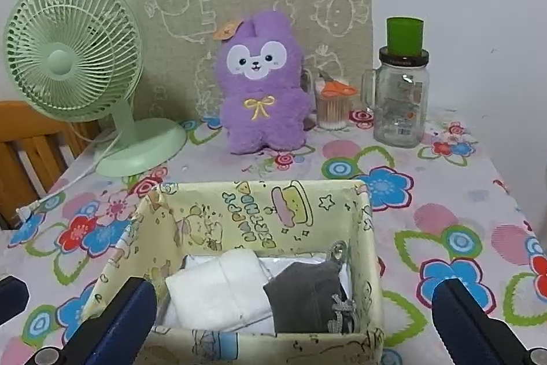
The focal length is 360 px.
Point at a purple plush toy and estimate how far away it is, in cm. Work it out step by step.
Position in the image: (262, 93)
Endpoints: (220, 88), (301, 77)
Span in pixels = √((301 − 220)² + (88 − 77)²) = 82 px
Actual span ≈ 12.4 cm
Distance = focal length × actual span / span in pixels = 360 × 12.4 / 82 = 54.4 cm
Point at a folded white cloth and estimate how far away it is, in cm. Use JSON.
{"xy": [218, 293], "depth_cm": 28.9}
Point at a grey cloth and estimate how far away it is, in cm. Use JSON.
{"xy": [305, 299], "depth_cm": 25.5}
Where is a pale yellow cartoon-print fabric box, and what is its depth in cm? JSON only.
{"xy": [262, 357], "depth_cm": 18.6}
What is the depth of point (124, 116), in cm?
52.6
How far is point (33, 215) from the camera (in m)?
0.45
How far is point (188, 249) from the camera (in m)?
0.35
